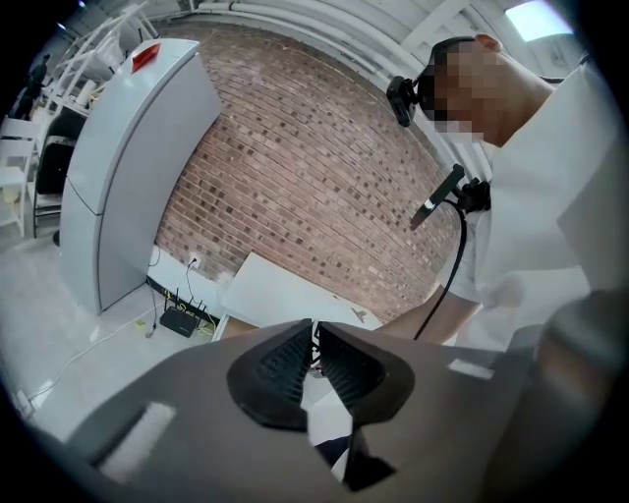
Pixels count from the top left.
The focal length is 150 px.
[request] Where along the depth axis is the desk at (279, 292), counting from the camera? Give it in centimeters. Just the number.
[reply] 76.6
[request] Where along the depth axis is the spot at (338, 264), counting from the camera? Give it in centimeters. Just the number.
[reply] 119.4
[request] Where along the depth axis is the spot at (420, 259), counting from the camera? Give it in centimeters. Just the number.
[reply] 139.9
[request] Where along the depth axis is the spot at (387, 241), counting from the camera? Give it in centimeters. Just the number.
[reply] 124.4
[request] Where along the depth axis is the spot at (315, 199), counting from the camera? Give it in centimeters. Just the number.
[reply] 102.7
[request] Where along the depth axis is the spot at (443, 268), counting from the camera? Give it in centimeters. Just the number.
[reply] 151.6
